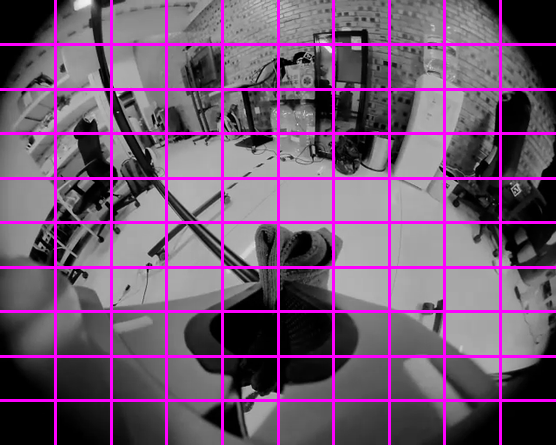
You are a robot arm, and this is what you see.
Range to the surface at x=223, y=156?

4.6 feet.

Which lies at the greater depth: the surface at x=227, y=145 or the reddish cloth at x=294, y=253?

That would be the surface at x=227, y=145.

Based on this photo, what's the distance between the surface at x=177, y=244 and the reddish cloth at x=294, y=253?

Best guess: 2.6 feet.

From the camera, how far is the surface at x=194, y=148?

About 6.3 feet from the camera.

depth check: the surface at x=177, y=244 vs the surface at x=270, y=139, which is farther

Looks like the surface at x=270, y=139.

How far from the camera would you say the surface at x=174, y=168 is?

Its depth is about 4.8 feet.

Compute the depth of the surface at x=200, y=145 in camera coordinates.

I'd estimate 6.7 feet.

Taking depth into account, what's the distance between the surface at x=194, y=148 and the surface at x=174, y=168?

Around 2.3 feet, point to point.

